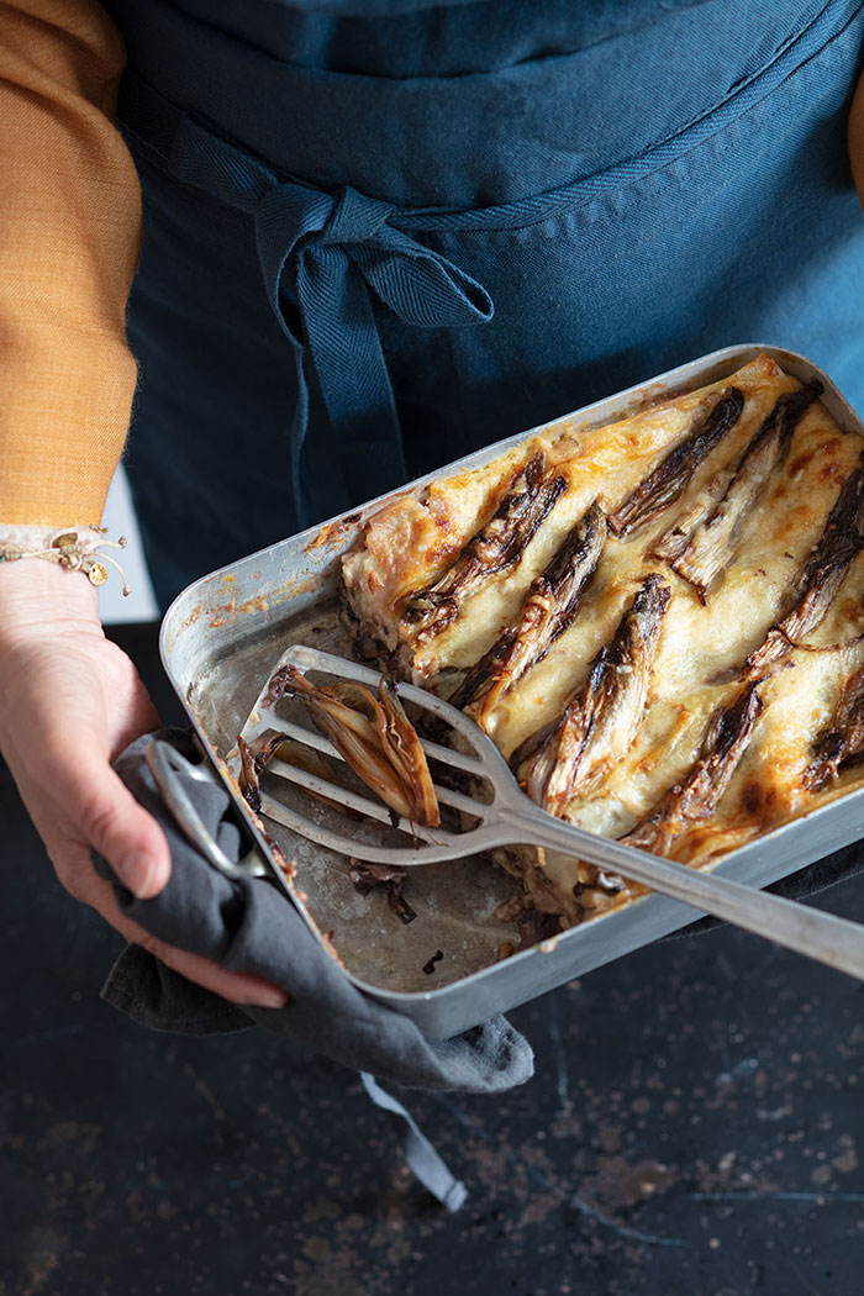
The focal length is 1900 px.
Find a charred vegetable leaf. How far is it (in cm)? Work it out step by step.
Location: (599, 709)
Edge pixels: (542, 805), (669, 590)
Apparent size = sqrt((669 - 542)^2 + (805 - 590)^2) = 250 px
Actual size: about 11.8 cm
Depth = focal length * actual size / apparent size = 1900 * 11.8 / 250 = 89.7 cm
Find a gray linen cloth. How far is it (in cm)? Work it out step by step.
Location: (278, 959)
Edge pixels: (95, 858), (495, 1091)
Apparent size = sqrt((495 - 95)^2 + (1091 - 858)^2) = 463 px
Actual size: about 20.1 cm
Depth = focal length * actual size / apparent size = 1900 * 20.1 / 463 = 82.5 cm
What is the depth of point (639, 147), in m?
0.94
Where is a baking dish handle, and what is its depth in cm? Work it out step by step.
Location: (188, 812)
Edge pixels: (151, 743), (245, 878)
Apparent size = sqrt((245 - 151)^2 + (878 - 743)^2) = 165 px
Actual size: about 7.4 cm
Depth = focal length * actual size / apparent size = 1900 * 7.4 / 165 = 85.2 cm
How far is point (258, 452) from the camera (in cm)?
122.8
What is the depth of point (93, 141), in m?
0.98
